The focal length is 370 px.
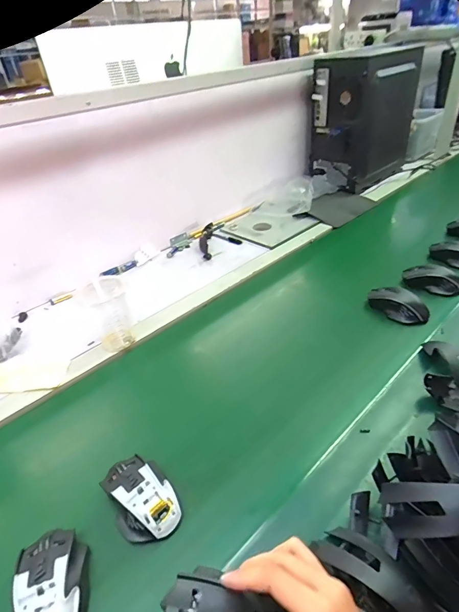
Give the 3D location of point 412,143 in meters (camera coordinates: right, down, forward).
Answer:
(0.726, -0.645, 1.474)

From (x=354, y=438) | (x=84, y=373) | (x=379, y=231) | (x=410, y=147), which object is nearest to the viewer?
(x=354, y=438)

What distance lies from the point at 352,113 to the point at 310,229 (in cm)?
37.8

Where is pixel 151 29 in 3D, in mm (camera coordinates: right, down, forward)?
(-207, -735, 988)

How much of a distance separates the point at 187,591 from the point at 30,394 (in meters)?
0.475

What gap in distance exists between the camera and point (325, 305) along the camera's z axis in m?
0.798

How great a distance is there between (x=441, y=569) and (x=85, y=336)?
0.660m

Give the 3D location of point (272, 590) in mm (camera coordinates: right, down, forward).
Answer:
(30, 203, 265)

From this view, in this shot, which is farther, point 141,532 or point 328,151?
point 328,151

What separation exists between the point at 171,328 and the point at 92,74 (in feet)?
2.178

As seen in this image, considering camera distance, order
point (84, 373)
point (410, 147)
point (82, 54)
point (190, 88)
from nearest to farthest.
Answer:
1. point (84, 373)
2. point (82, 54)
3. point (190, 88)
4. point (410, 147)

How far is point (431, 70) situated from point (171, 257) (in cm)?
141.1

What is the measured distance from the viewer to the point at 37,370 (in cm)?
68.8

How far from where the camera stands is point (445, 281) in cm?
77.5

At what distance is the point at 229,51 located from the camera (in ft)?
3.851

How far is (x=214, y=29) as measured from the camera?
3.688ft

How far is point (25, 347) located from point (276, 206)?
84.5 centimetres

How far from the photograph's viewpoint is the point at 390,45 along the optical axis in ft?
5.040

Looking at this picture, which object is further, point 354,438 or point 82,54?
point 82,54

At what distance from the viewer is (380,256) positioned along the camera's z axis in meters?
1.157

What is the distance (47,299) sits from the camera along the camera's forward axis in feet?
2.836

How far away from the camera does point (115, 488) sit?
454 millimetres

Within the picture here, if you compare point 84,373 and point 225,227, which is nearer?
point 84,373
